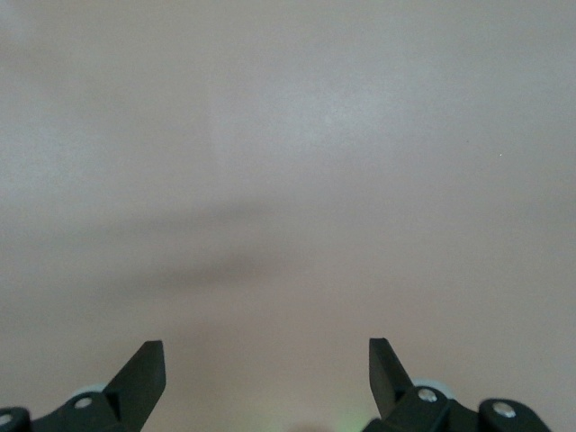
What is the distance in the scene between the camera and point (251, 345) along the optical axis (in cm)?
66.4

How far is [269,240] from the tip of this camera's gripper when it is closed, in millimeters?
467

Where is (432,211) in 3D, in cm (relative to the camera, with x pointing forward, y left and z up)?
(62.3, -25.5, 1.1)

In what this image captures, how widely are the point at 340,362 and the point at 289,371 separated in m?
0.101

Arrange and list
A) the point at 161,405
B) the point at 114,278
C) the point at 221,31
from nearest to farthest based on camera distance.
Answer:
the point at 221,31 → the point at 114,278 → the point at 161,405

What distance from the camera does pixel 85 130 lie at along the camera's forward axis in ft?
1.926

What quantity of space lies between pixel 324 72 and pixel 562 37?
15.54 inches

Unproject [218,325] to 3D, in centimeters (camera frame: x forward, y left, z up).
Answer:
(65.6, 13.6, -20.4)

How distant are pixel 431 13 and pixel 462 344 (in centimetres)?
59.7

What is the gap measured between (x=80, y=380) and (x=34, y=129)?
0.475 metres

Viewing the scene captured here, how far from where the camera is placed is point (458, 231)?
630 mm

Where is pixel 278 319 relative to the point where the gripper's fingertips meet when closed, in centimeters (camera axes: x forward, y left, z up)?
(49.2, 1.1, -13.2)

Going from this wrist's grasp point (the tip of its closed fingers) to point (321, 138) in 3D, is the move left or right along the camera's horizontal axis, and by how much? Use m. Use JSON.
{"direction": "right", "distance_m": 0.065}

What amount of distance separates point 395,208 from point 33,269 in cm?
66.9

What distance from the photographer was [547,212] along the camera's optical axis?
2.053ft

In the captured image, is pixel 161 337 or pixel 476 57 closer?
pixel 476 57

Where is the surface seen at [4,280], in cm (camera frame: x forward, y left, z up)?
(63.6, 52.6, -11.6)

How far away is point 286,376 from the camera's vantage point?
0.677m

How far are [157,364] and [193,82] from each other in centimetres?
52.7

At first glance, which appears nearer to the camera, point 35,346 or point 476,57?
point 476,57

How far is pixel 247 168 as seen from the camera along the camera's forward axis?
60.5 cm

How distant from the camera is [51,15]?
55.2 centimetres

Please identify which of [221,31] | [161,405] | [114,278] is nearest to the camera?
[221,31]

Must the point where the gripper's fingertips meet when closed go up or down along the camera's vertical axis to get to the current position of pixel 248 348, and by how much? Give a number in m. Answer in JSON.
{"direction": "down", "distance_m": 0.192}

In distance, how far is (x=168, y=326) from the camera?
2.150ft

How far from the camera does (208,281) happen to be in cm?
64.1

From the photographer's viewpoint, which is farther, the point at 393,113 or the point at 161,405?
the point at 161,405
